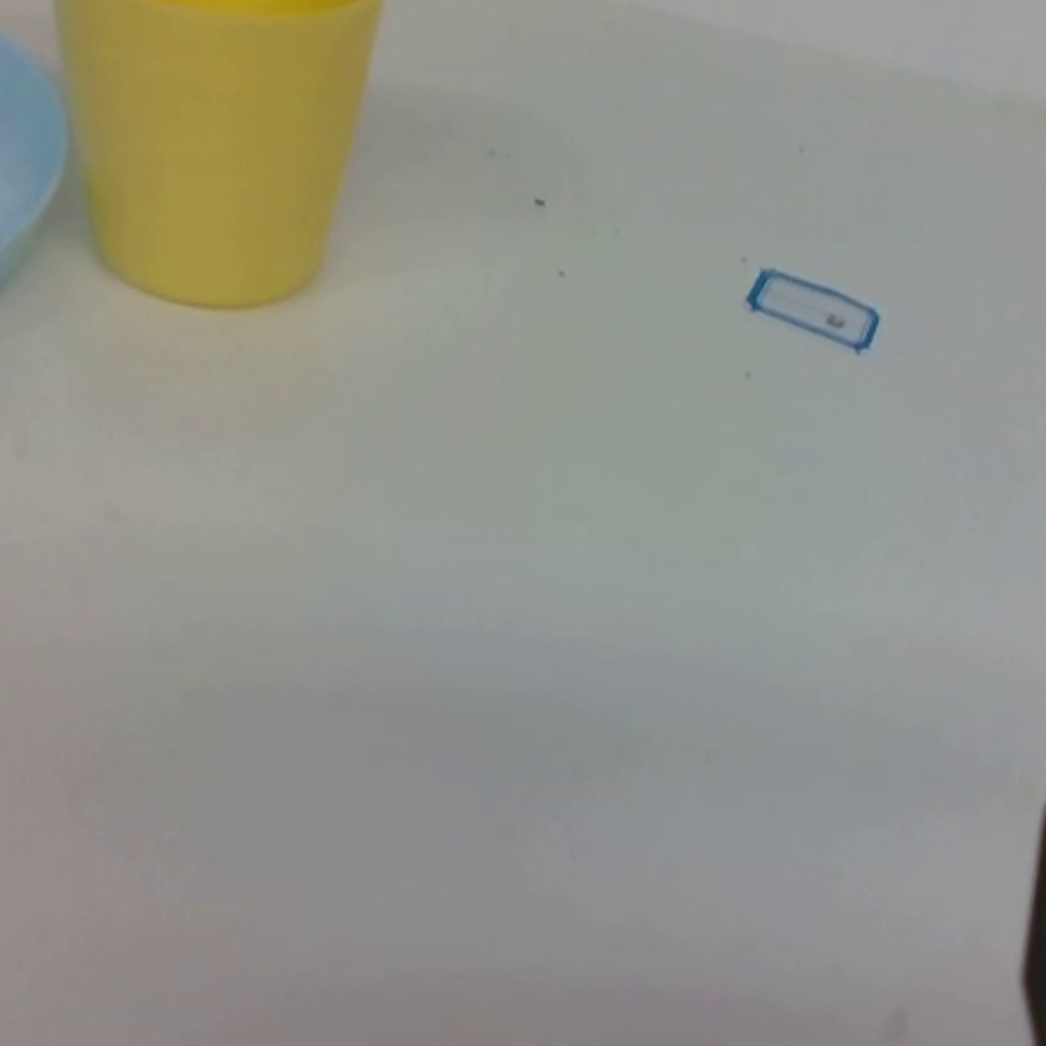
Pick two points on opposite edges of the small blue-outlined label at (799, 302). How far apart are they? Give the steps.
True span ≈ 3.6 cm
Endpoints: (754, 284), (875, 333)
Span in pixels = √((875 - 754)² + (333 - 284)²) = 131 px
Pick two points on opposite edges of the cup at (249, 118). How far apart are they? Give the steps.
True span ≈ 6.1 cm
Endpoints: (73, 118), (357, 118)
Span in pixels = 357 - 73 = 284 px
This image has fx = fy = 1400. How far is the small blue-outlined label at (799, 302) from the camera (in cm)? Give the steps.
Distance = focal length · true span / span in pixels = 1400 · 3.6 / 131 = 38.5 cm
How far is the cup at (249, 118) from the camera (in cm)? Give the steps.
Distance = focal length · true span / span in pixels = 1400 · 6.1 / 284 = 30.1 cm
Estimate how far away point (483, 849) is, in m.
0.251
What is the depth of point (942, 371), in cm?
38.3
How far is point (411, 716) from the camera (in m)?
0.266
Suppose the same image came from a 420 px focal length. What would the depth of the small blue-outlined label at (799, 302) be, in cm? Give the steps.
Distance = focal length · true span / span in pixels = 420 · 3.6 / 131 = 11.5 cm
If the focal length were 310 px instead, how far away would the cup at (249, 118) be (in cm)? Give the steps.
Distance = focal length · true span / span in pixels = 310 · 6.1 / 284 = 6.7 cm
